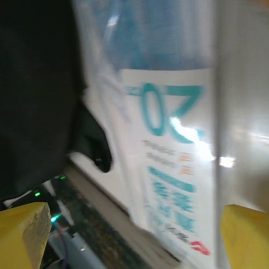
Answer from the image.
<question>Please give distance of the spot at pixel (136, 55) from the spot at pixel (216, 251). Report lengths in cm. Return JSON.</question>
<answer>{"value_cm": 11.6}</answer>
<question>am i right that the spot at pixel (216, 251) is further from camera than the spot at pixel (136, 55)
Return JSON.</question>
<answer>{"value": true}</answer>
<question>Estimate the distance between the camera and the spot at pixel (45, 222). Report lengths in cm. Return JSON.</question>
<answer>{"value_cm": 8.9}</answer>
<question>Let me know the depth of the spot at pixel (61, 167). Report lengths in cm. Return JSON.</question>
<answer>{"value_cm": 20.5}</answer>
